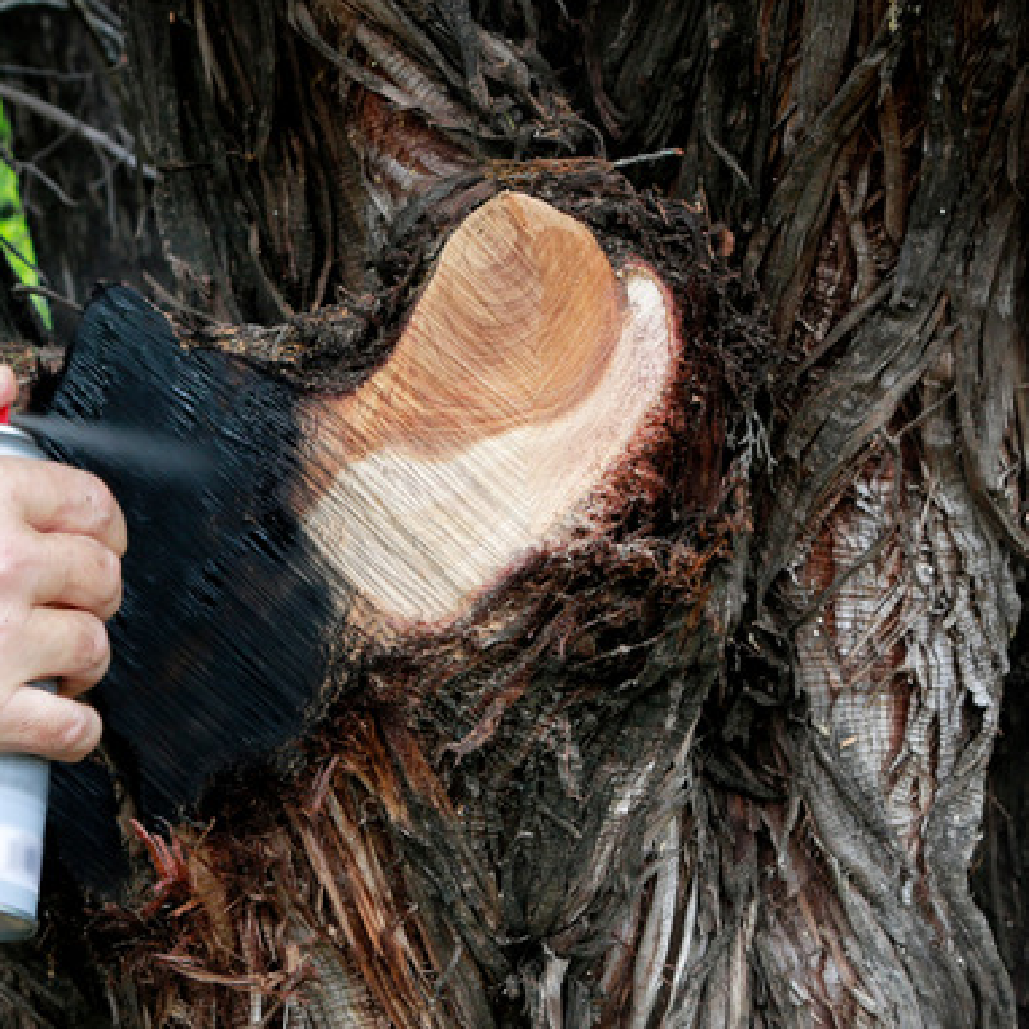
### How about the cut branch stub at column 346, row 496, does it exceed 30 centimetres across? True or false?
false

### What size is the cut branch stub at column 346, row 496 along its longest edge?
~27.1 centimetres

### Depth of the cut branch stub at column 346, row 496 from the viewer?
~60.0 centimetres

